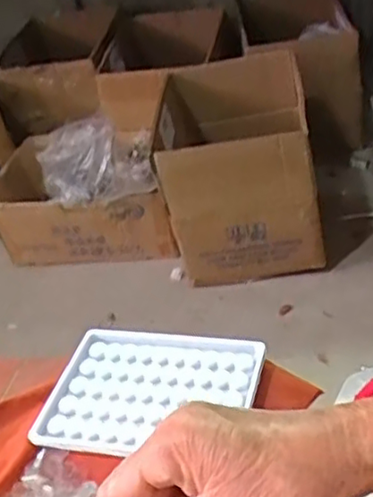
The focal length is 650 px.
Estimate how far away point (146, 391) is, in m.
0.418
